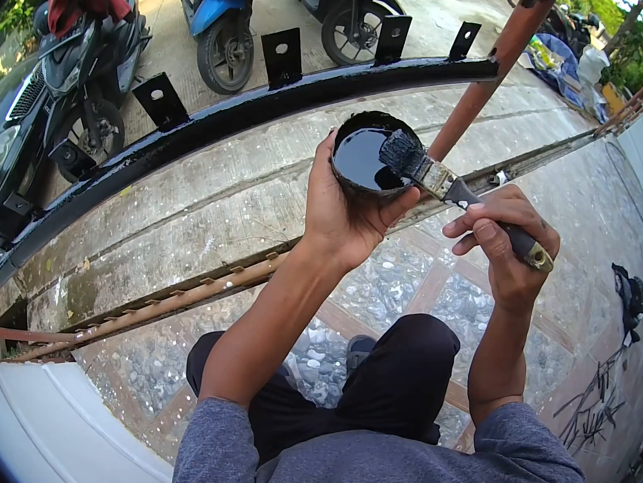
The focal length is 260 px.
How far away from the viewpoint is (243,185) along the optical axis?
3.307 feet

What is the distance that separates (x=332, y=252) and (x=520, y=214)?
0.157m

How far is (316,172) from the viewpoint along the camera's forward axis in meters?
0.226

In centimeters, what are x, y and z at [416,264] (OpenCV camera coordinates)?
(32.0, 7.9, 83.5)

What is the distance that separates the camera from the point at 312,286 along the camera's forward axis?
233 millimetres

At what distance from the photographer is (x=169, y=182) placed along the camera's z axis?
102.4 cm

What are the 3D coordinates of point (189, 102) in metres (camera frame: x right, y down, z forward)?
(-0.773, -0.790, 1.207)

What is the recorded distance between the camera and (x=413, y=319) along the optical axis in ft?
1.190

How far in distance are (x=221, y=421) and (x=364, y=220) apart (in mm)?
262

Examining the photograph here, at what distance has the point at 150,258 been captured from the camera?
2.918 ft

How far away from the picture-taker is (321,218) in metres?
0.215

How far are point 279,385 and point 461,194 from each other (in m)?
0.416

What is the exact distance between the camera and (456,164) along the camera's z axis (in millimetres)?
1025

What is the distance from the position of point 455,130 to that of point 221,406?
1.859ft

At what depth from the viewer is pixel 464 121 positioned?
382 mm

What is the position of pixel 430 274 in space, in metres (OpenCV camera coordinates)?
(0.363, 0.112, 0.810)

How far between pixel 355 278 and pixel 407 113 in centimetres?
88.7
